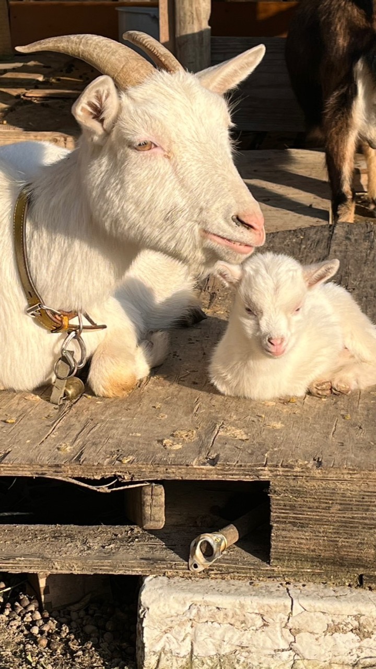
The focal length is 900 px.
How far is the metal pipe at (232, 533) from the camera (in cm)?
284.6
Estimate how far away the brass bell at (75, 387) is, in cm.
338.9
